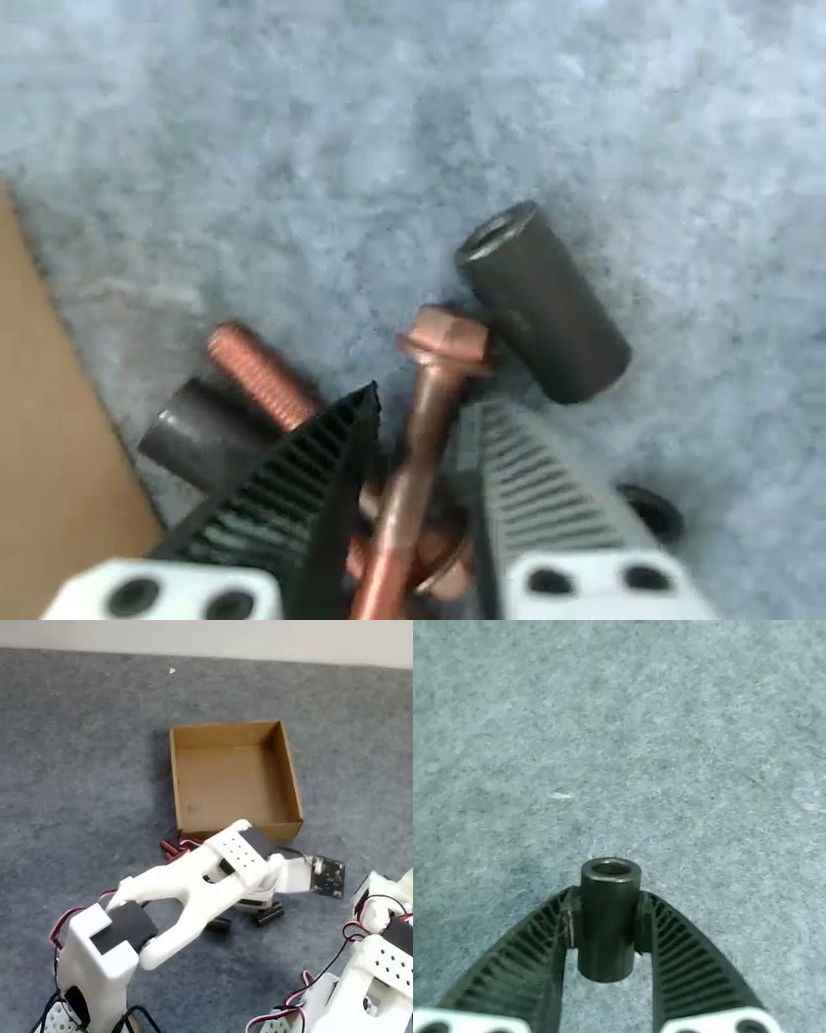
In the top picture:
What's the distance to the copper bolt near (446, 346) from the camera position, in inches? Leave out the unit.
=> 4
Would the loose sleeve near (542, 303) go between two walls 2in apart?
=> yes
